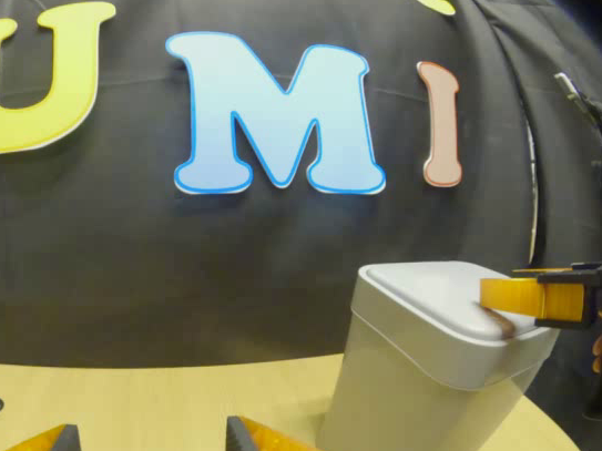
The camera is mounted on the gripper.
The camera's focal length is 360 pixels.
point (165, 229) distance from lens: 53.6 cm.
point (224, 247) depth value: 58.0 cm.
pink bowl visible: No.
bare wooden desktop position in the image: (124, 417)
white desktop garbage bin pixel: (425, 383)
